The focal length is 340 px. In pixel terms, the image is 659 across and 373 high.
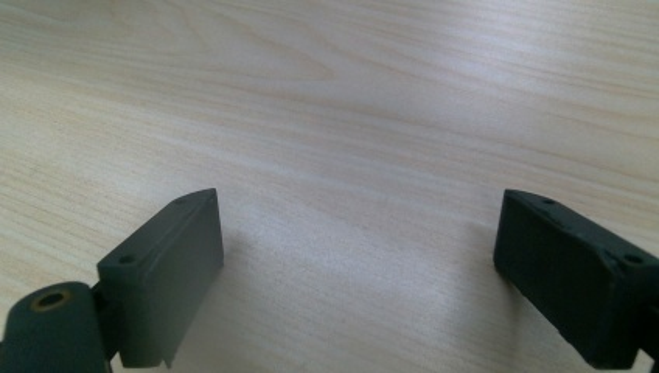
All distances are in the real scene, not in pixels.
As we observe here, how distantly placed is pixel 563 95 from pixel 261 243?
0.414ft

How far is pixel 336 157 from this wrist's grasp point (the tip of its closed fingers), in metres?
0.020

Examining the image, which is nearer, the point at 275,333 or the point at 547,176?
the point at 275,333

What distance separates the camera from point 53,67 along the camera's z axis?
5.44 inches

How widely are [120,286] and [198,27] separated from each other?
0.129 meters

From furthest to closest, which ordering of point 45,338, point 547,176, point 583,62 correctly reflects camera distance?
point 583,62, point 547,176, point 45,338

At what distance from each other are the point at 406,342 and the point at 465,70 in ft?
0.347

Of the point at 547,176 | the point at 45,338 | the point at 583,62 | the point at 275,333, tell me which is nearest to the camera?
the point at 45,338

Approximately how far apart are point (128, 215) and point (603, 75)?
0.606 feet

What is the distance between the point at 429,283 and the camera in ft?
0.319

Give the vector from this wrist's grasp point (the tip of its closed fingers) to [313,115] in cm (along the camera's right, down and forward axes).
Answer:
(-1.5, -3.5, 1.4)

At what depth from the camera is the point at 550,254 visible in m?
0.068

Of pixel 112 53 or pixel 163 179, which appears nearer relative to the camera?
pixel 163 179

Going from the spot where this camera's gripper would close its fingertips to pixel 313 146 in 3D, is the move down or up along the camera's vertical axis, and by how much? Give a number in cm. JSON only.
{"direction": "up", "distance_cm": 2.3}

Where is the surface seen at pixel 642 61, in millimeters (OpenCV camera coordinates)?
(129, -52, 137)

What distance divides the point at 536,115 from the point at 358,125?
0.220ft

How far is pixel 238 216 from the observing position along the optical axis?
0.352 ft

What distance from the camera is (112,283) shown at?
58 millimetres

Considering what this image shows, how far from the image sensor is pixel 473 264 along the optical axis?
10.0 cm

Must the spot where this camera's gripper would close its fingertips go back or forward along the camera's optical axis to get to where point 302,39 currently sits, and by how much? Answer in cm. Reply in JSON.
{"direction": "forward", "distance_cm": 3.3}

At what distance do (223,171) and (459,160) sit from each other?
0.081 meters

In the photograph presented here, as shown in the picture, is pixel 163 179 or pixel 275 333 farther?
pixel 163 179

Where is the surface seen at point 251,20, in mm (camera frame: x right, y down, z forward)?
(-35, -75, 151)

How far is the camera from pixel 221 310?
0.309 feet

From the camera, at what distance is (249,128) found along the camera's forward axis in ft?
0.404

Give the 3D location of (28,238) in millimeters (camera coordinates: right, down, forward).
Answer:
(-93, 16, 104)

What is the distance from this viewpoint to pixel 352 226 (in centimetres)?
10.6
